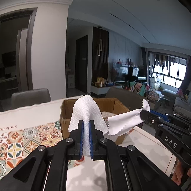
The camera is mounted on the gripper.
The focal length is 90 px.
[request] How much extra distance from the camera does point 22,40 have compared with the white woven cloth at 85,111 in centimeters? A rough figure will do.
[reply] 81
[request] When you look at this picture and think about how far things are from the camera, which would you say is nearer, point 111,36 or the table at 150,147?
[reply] table at 150,147
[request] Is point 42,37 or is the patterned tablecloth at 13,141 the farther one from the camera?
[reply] point 42,37
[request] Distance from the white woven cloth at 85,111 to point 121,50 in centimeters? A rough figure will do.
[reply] 378
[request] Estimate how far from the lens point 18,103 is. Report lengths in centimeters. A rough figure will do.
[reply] 53
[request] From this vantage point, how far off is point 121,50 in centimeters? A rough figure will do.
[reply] 324
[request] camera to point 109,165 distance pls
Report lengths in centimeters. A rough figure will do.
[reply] 5
